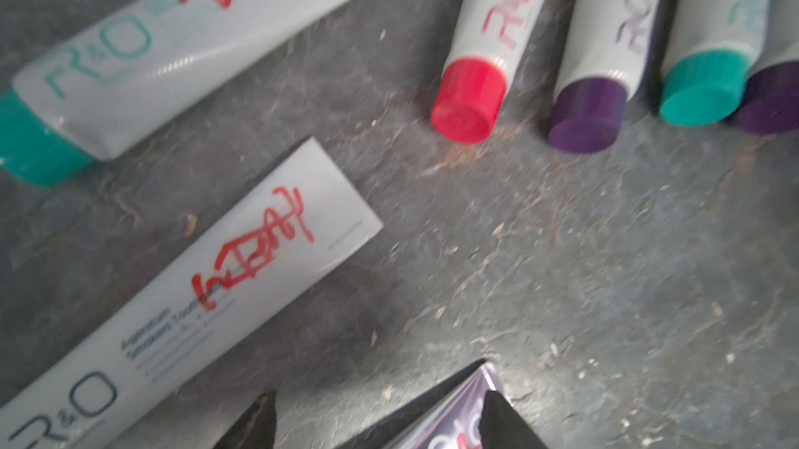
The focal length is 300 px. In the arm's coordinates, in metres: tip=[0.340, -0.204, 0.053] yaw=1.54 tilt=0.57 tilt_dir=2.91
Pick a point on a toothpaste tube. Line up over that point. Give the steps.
Toothpaste tube: at (499, 14)
Where the gripper would land: (363, 374)
Offset right in the image: about 0.052 m
Offset up in the image: about 0.141 m
Image right, in the arm's axes = (cos(yaw), sin(yaw)) = (cos(1.54), sin(1.54)) = (0.031, 1.000)
Image up, in the arm's axes = (-sin(yaw), cos(yaw)) = (-1.000, 0.031)
Move = offset right * image right + offset up * image up = 0.052 * (0.031, 1.000) + 0.141 * (-1.000, 0.031) = (-0.139, 0.056) m
Target = tip + move = (0.340, -0.204) + (-0.139, 0.056) = (0.201, -0.148) m
Distance to move = sqrt((-0.139)^2 + 0.056^2) = 0.150 m
Lined up already (within 0.02 m)? 0.150 >= 0.02, so no
